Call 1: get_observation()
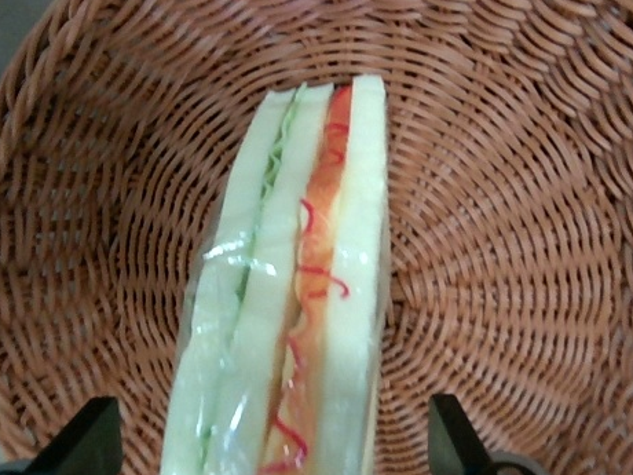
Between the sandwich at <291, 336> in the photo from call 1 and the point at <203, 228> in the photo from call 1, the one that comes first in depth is the sandwich at <291, 336> in the photo from call 1.
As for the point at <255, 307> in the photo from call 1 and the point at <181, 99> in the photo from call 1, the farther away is the point at <181, 99> in the photo from call 1.
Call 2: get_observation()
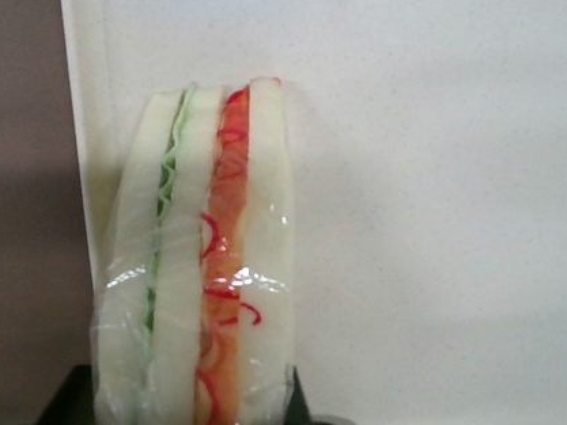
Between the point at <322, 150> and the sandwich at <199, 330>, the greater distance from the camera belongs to the point at <322, 150>.
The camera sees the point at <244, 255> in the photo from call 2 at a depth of 143mm.
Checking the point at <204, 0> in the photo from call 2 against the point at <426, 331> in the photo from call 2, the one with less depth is the point at <204, 0> in the photo from call 2.
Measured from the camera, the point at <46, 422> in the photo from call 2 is 118mm away.
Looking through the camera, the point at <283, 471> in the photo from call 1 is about 123mm away.
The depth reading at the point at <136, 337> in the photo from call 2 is 133mm.
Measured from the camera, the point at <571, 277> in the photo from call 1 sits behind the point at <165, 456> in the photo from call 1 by 78mm.
